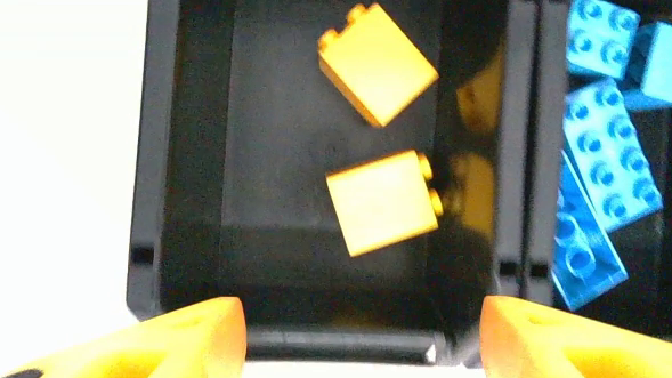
<question>Which side should I shove the blue lego located at (601, 27) from, right or left, so it slides out of the frame across the more distant side edge?</question>
<answer>right</answer>
<question>From the camera's view, if a tape measure were pulled out from the blue lego located at (601, 27) to reach the gripper, which way would it extend, left or right?</question>
<answer>left</answer>
<question>If something is placed just right of the blue brick located at (665, 53) in the picture, is it on the side of the blue brick located at (665, 53) that faces the yellow-orange lego located at (371, 59)?</question>
<answer>no</answer>
<question>If the robot finishes with the yellow-orange lego located at (371, 59) and moves on to the blue brick located at (665, 53), is its sideways motion in the image to the right or left?</question>
<answer>right</answer>
